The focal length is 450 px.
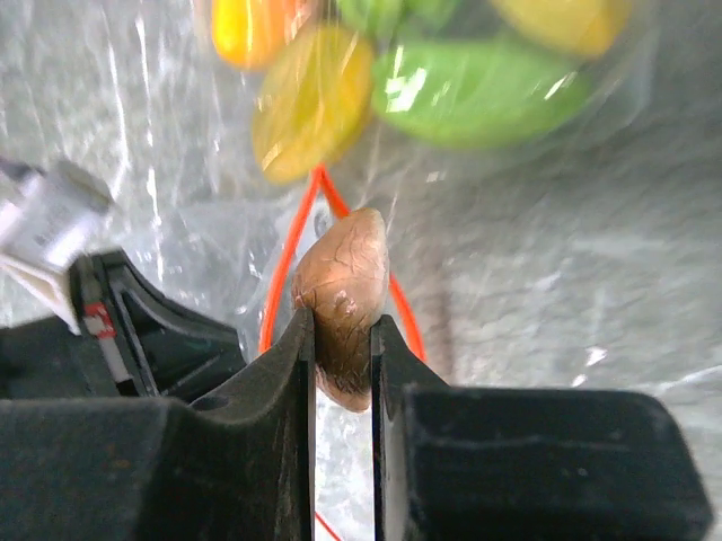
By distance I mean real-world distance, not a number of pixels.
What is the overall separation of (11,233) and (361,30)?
0.18 metres

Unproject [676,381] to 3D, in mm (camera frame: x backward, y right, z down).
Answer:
(-210, 147, 55)

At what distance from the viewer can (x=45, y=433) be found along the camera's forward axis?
0.03 metres

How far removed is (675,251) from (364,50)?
177mm

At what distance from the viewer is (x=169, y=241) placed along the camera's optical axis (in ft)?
1.18

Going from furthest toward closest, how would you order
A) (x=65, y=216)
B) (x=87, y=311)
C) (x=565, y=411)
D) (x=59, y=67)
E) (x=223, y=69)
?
(x=59, y=67) → (x=223, y=69) → (x=87, y=311) → (x=65, y=216) → (x=565, y=411)

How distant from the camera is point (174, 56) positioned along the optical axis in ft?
1.09

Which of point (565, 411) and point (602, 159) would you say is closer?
point (565, 411)

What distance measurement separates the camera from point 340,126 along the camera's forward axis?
228mm

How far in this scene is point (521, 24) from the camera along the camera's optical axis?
184mm

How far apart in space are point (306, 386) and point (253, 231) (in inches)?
9.59

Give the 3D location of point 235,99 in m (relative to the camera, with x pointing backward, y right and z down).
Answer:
(-0.311, -0.095, -0.118)

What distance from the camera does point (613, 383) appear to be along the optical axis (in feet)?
0.73

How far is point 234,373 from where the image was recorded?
0.30 meters

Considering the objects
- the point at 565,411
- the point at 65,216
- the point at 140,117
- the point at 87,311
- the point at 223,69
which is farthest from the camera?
the point at 140,117

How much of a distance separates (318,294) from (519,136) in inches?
4.75

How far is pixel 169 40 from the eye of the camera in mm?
334

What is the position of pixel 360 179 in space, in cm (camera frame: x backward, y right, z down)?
(-27.4, -0.6, -5.4)

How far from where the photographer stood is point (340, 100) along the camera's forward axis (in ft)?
0.73

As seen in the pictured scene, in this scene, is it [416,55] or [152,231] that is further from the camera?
[152,231]

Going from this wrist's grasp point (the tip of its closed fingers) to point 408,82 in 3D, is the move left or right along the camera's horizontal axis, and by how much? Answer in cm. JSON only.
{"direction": "right", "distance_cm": 2.1}

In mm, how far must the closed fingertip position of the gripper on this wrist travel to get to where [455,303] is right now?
118

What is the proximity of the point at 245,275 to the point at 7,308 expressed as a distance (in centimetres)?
36.2

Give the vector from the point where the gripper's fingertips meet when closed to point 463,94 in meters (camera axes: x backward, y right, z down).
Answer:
(-0.037, 0.043, -0.090)

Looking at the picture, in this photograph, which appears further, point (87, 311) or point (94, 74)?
point (94, 74)

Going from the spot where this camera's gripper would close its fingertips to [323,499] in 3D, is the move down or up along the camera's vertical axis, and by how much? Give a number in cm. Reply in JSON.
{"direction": "down", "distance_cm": 15.1}

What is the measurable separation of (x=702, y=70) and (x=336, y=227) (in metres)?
0.18
